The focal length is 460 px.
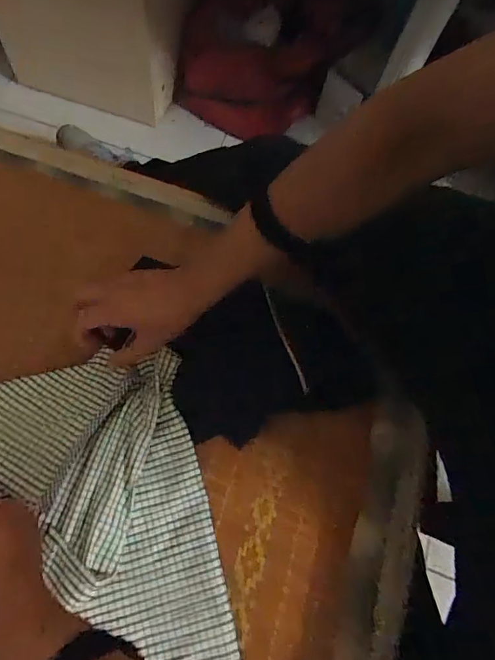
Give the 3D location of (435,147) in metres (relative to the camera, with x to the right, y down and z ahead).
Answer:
(0.155, -0.155, 0.386)

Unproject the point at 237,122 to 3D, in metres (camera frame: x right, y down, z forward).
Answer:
(-0.028, -0.515, 1.069)

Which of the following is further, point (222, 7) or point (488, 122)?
point (222, 7)

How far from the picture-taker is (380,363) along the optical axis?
57.7 cm

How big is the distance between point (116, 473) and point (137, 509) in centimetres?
4.1

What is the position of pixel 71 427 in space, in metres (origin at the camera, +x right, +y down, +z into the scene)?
(-0.201, 0.105, 0.519)

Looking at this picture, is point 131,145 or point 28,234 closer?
point 28,234

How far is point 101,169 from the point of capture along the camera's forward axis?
0.676m

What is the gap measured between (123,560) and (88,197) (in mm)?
453

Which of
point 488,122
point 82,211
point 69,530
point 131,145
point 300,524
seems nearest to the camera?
point 488,122

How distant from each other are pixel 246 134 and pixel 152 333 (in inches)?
31.22

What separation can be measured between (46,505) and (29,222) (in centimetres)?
35.3

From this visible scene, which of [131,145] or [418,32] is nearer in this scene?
[418,32]

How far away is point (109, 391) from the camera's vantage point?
0.533m

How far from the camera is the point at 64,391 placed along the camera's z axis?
53.4 cm

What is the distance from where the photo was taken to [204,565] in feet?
1.678

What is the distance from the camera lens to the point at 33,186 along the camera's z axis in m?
0.616

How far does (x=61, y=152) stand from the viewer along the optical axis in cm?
68.7

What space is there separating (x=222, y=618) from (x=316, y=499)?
14.9 centimetres

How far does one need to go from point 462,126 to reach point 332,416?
0.340m

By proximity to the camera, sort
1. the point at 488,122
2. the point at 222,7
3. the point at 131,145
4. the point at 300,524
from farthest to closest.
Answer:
the point at 131,145 > the point at 222,7 > the point at 300,524 > the point at 488,122

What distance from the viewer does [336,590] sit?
20.68 inches

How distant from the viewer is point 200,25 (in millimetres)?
922
